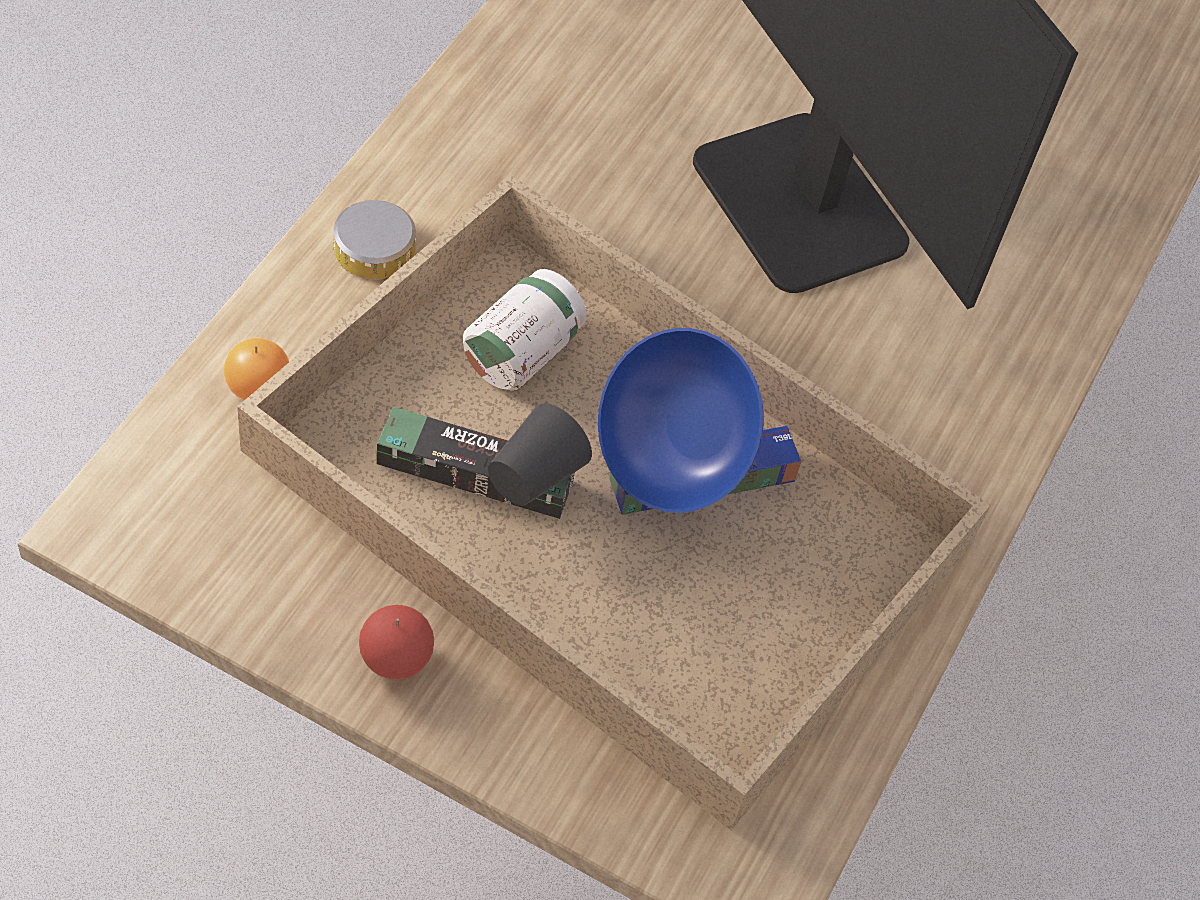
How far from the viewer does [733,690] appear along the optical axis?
191.7 centimetres

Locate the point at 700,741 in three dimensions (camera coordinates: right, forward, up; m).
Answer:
(0.091, 1.885, -0.265)

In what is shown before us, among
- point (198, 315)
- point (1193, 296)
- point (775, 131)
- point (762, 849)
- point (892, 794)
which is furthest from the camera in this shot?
point (1193, 296)

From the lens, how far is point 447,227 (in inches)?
86.40

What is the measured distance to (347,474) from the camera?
6.580 feet

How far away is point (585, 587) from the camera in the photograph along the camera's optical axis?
196.3 cm

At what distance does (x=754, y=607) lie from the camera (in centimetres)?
197.0

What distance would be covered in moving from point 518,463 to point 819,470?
333 millimetres

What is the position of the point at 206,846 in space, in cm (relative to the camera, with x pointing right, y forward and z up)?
(-48.0, 252.6, -48.4)

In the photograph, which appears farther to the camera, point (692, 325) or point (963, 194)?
point (692, 325)

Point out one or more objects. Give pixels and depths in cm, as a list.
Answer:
- monitor (911, 125): 199.1 cm
- cup (539, 455): 191.6 cm

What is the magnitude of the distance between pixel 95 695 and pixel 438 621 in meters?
0.861

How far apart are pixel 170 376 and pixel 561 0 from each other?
685mm

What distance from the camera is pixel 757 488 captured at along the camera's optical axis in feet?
6.707

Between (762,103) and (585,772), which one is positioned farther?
(762,103)

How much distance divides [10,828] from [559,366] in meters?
0.958

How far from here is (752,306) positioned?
217.8 cm

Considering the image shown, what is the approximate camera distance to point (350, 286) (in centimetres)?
213.7
